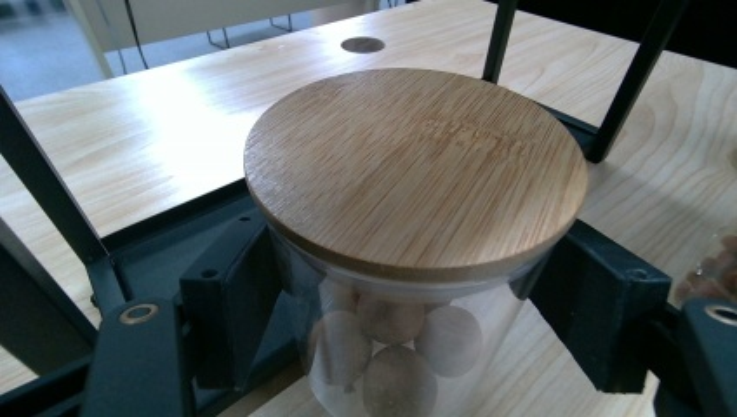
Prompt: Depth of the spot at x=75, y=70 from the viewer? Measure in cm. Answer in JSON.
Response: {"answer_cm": 196.0}

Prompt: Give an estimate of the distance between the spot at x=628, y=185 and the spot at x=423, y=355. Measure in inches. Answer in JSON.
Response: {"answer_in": 9.4}

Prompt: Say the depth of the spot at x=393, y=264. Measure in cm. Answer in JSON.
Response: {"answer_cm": 5.2}

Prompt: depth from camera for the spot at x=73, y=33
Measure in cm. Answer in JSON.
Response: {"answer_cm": 236.1}

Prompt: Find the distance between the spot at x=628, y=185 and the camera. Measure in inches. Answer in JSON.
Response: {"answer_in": 9.5}

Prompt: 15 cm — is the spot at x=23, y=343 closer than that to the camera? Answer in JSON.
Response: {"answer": true}

